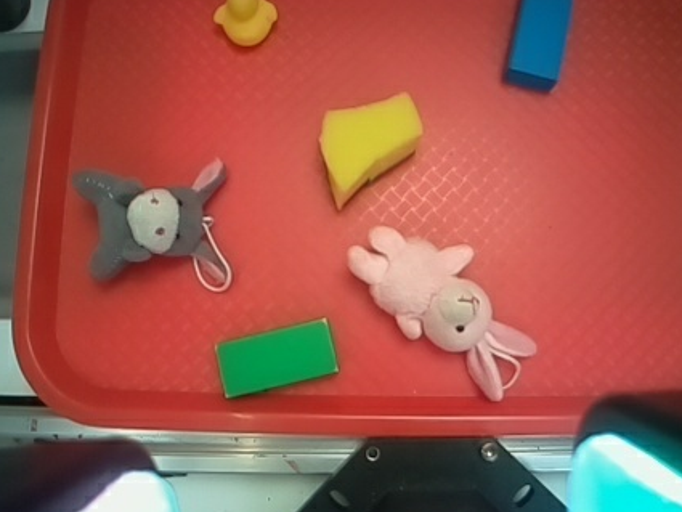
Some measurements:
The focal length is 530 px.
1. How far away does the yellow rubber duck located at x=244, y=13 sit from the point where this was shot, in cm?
29.7 cm.
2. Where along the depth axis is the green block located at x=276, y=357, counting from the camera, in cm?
27.4 cm.
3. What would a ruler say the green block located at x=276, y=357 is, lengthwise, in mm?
61 mm.
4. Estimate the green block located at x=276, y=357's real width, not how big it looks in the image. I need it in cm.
3.0 cm.
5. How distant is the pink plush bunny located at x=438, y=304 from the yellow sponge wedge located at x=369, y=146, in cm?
8.8 cm.
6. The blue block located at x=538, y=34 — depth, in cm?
30.2 cm.
